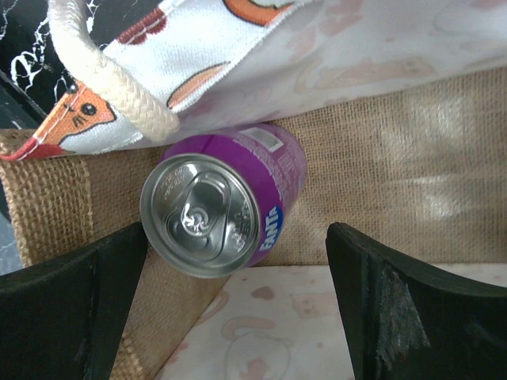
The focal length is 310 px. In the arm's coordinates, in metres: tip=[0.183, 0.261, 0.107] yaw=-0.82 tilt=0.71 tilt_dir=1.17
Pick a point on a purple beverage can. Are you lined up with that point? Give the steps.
Purple beverage can: at (220, 193)
Where the gripper would land if lowered vertically: (237, 227)
Gap right in the image ≈ 0.001 m
Gap up in the image ≈ 0.022 m
Image right, in the arm's axes = (cos(yaw), sin(yaw)) = (cos(-0.82), sin(-0.82)) = (0.682, -0.731)
Image up, in the arm's axes = (-sin(yaw), cos(yaw)) = (0.731, 0.682)
Move = gap right × image right + gap up × image up = 0.001 × (0.682, -0.731) + 0.022 × (0.731, 0.682) = (0.017, 0.014) m
Target = tip + move = (0.183, 0.261) + (0.017, 0.014) = (0.200, 0.275) m
Length of the move = √(0.017² + 0.014²) = 0.022 m
Lined up (within 0.02 m)? 0.022 ≥ 0.02, so no
